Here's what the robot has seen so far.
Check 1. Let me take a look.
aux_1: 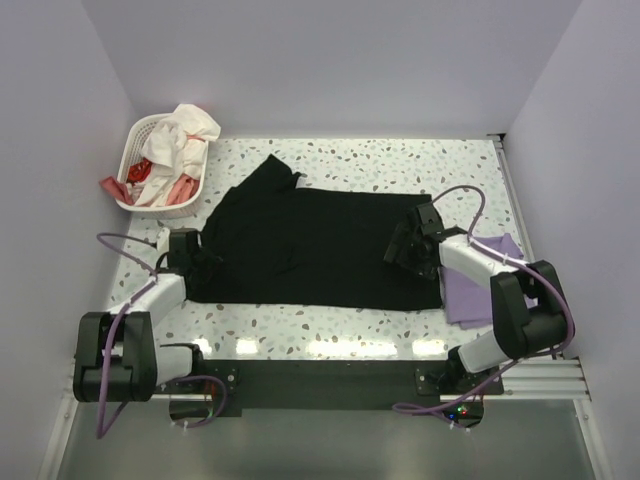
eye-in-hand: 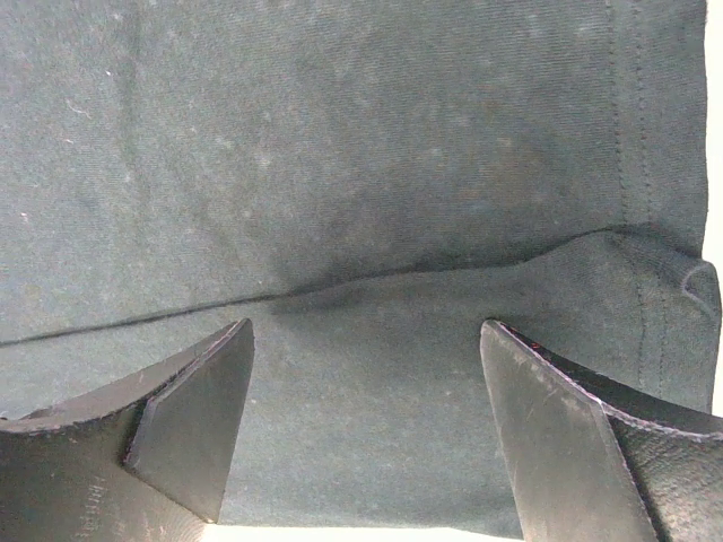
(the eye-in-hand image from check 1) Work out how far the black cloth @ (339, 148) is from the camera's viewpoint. 132 mm
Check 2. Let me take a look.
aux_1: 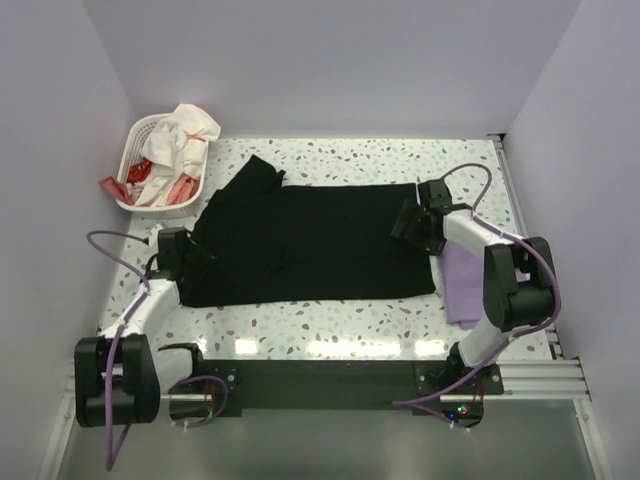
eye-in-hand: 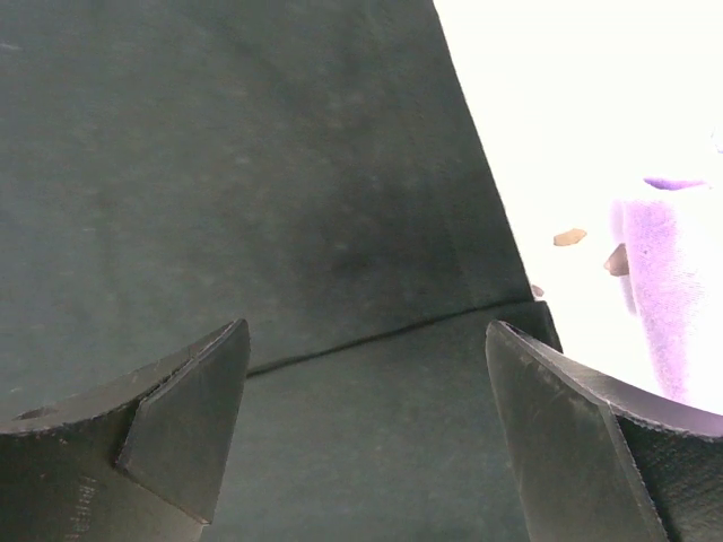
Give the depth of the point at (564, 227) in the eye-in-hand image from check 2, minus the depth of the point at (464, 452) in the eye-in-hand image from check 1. -29 mm
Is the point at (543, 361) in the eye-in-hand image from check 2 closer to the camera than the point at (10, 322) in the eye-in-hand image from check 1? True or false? true
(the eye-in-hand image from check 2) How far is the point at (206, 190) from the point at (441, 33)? 96 mm
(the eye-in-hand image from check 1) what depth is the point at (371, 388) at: 168 mm
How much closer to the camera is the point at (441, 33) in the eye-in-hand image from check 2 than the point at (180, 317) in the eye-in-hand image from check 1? 54 mm
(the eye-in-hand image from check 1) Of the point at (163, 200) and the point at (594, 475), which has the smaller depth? the point at (594, 475)
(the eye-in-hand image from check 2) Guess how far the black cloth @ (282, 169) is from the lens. 152 mm
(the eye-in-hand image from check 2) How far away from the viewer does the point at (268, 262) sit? 170 mm
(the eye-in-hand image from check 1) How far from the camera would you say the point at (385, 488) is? 191 mm
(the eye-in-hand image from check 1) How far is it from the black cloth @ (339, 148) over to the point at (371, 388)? 88 mm
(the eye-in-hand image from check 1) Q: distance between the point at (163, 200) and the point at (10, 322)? 114 mm
